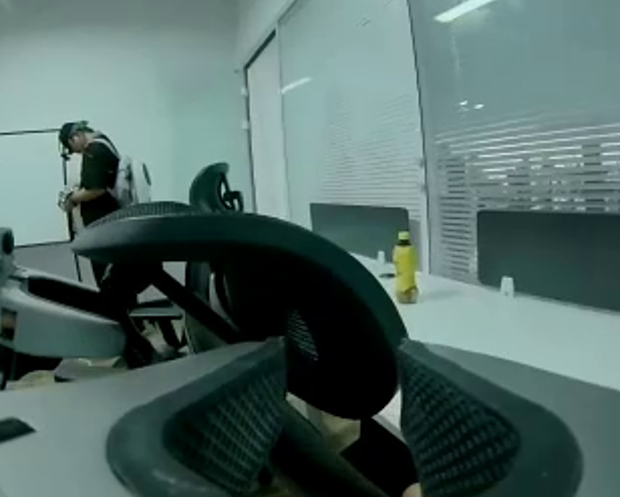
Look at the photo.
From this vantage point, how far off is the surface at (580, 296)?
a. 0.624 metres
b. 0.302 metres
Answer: a. 0.624 metres
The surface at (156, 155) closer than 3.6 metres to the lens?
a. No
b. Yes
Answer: b. Yes
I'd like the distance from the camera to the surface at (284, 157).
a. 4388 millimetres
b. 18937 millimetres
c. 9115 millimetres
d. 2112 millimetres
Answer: d. 2112 millimetres
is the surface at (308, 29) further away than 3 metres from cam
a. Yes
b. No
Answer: b. No
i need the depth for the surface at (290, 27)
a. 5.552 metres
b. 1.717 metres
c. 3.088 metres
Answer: b. 1.717 metres
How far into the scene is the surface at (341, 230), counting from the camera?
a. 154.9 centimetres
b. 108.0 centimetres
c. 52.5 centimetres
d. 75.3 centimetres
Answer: a. 154.9 centimetres
